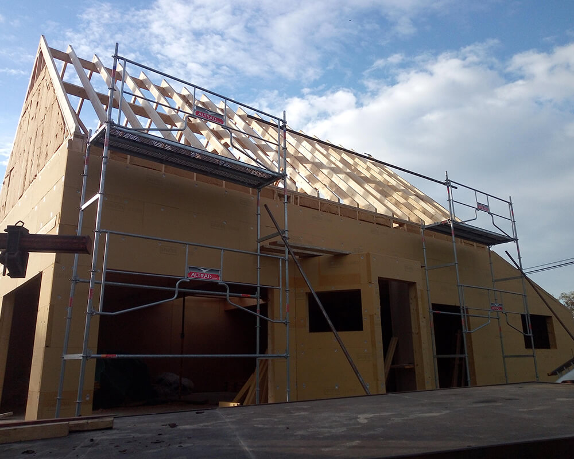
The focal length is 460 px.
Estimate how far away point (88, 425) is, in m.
3.748
